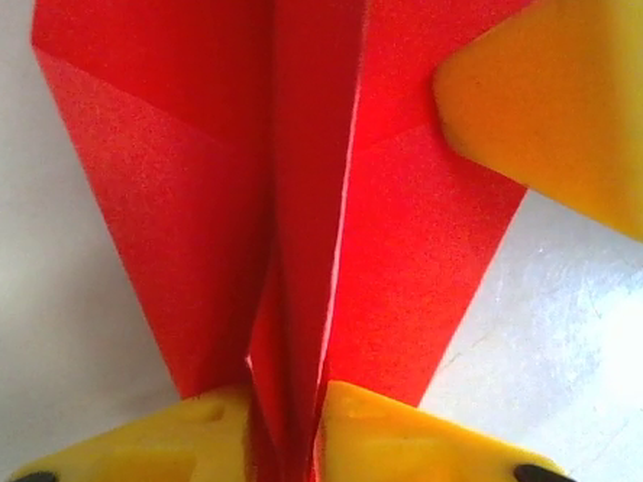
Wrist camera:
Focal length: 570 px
* **the red paper plane located at column 188, row 100 to pixel column 300, row 408 straight line:** 5.2 cm
* **depth of pixel column 270, row 75:** 9.4 cm
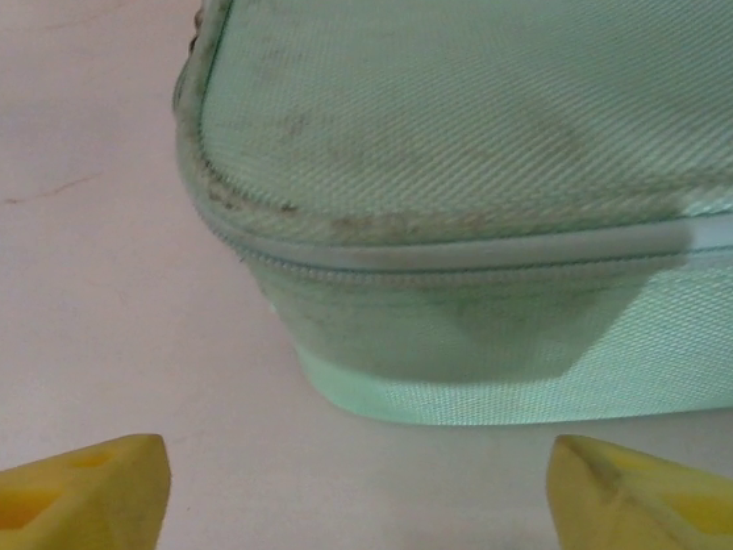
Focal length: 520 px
* **pixel column 242, row 358 to the mint-green pouch located at column 486, row 159 straight line:** 11.7 cm
* **depth of the mint-green pouch located at column 486, row 159:** 9.0 cm
